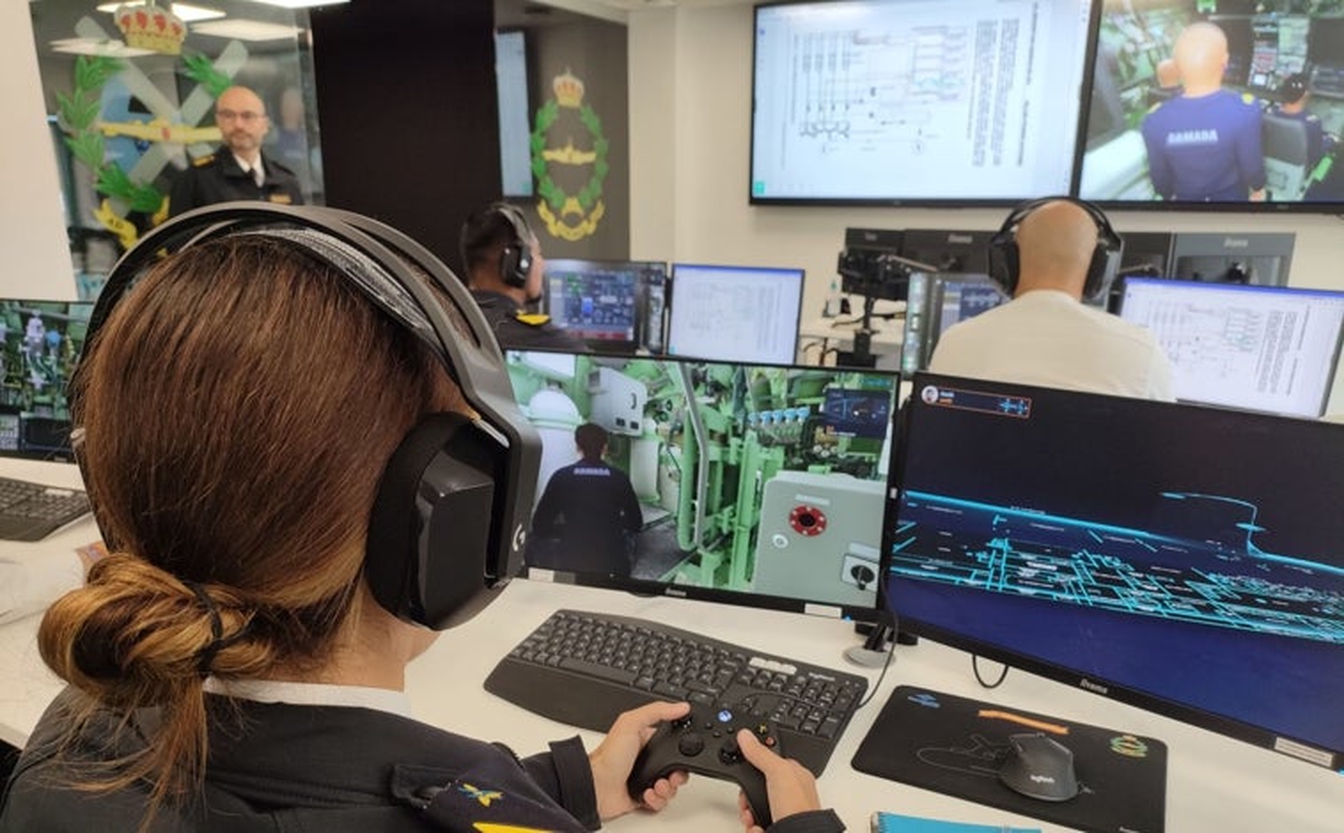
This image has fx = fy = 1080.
**Give the depth of the black keyboard located at <671, 670> relative to the camera. Use metres.**
I'd say 1.19 m.

**Estimate the distance between the camera and pixel <1188, 261>. Use metres.**
Close to 2.39 m.

**Report the depth value at the person wearing headset located at <1055, 311>. Use metres.**
1.95 m from the camera.

**For this image, determine the depth of the computer monitor located at <715, 479>. Use metres.**
About 1.27 m.

**How far is it from the black keyboard located at <671, 670> over to the person wearing headset located at <1055, 311>, in metres?**
1.13 m or so.

**Is the camera closer to pixel <701, 548> than to the black game controller located at <708, 754>?**
nope

**Okay, pixel <584, 420> versus pixel <284, 552>: which one's closer to the camera?**
pixel <284, 552>

**What is the distance between the computer monitor located at <715, 479> and the black game controller located at <708, 754>, measured point to point, in metres?**
That's roughly 0.34 m.

